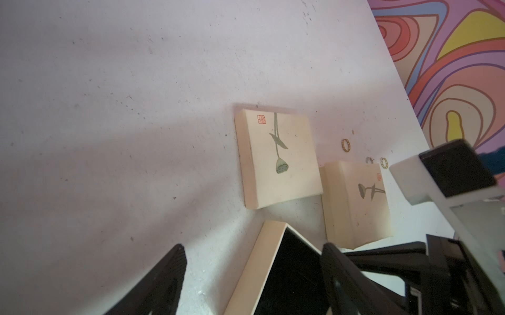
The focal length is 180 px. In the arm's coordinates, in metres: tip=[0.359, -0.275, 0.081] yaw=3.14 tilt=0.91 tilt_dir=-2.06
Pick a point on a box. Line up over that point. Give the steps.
Box: at (281, 177)
Going straight down, the gripper lands at: (213, 240)
Gap right in the picture ≈ 0.056 m
Gap up in the picture ≈ 0.051 m
Picture right, in the arm's axes = (cos(yaw), sin(yaw)) = (cos(3.14), sin(3.14)) = (-1.000, 0.002)
Picture up, in the arm's axes = (-sin(yaw), cos(yaw)) = (-0.002, -1.000)
Move = gap right × picture right + gap up × picture up = 0.056 × (-1.000, 0.002) + 0.051 × (-0.002, -1.000) = (-0.056, -0.051) m
New position = tip + move = (0.359, -0.275) + (-0.056, -0.051) = (0.303, -0.326) m
Distance to move = √((-0.056)² + (-0.051)²) = 0.076 m
Already lined up (within 0.02 m)? 0.076 ≥ 0.02, so no
